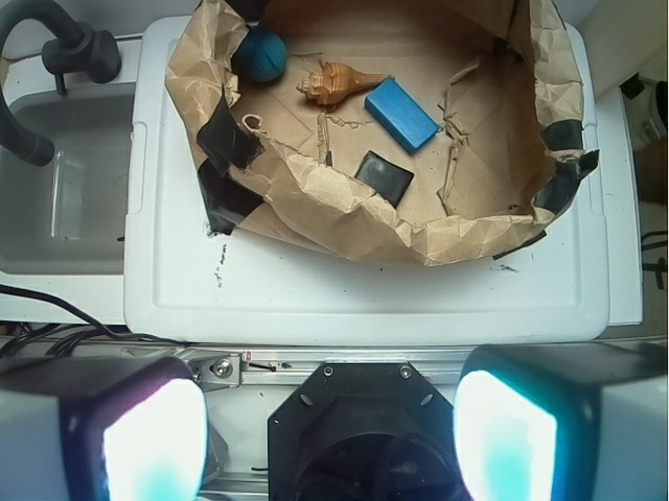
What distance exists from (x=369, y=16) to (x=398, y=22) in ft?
0.09

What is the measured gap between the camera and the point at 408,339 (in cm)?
29.4

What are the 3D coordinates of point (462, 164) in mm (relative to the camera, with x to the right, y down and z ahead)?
(124, -79, 293)

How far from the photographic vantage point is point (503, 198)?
0.937ft

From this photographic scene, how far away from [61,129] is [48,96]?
0.04 metres

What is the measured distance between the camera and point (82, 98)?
340 mm

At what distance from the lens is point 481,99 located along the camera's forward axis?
0.972 feet

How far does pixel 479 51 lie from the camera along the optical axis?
29.9 cm

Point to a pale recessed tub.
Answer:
[63, 177]

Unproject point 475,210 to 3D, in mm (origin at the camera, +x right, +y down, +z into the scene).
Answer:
(132, -38, 286)

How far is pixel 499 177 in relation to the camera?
28.8 cm

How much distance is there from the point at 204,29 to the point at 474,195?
236 mm

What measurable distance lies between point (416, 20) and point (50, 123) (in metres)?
0.38

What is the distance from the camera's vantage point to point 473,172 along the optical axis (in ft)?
0.95

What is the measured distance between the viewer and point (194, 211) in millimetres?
305
